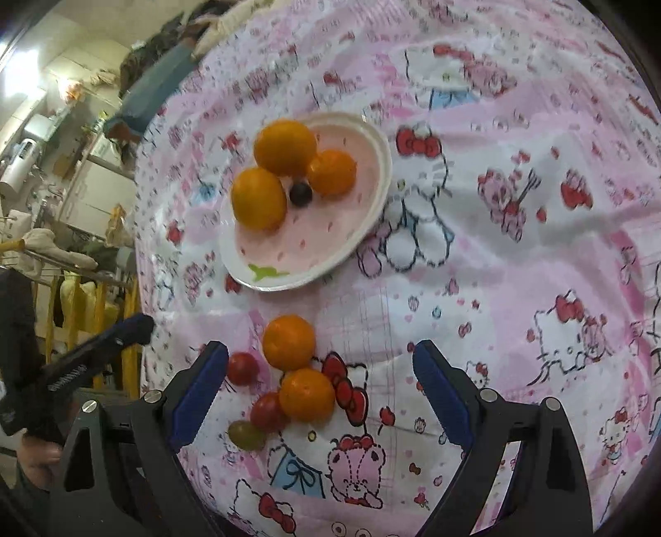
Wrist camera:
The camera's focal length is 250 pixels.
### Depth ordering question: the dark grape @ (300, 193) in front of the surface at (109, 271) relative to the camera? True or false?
True.

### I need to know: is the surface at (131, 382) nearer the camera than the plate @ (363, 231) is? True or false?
False.

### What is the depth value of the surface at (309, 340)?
18.8 centimetres.

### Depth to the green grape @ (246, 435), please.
18.2 centimetres.

